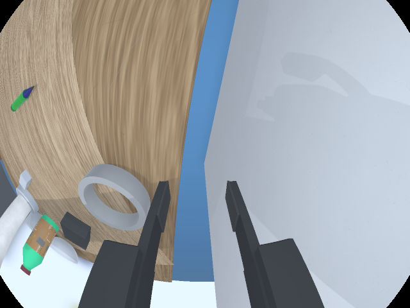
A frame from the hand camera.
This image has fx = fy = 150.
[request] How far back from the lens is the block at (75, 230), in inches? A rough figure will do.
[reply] 7 in
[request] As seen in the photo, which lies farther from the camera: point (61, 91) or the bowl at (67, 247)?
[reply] the bowl at (67, 247)
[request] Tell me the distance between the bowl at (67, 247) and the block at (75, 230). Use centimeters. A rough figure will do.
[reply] 25 cm
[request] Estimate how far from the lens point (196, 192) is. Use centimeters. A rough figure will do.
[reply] 135 cm
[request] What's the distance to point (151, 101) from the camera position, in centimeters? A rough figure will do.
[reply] 11 cm
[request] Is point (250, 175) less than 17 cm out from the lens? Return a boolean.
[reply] false
